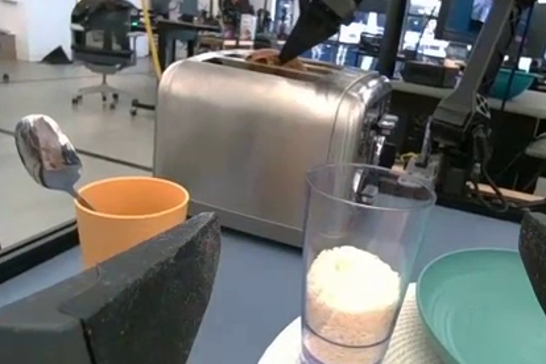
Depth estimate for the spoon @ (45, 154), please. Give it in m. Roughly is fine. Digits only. 0.28
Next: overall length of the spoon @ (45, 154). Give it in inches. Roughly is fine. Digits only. 3
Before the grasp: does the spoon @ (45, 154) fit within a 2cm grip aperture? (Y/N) N
